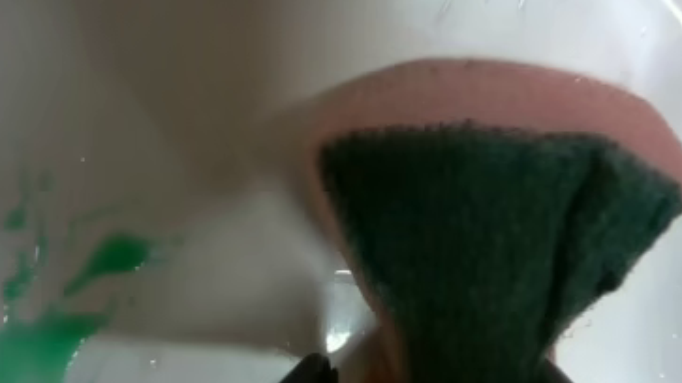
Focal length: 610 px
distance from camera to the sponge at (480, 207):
77mm
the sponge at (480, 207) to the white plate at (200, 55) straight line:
44mm
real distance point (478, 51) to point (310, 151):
29mm
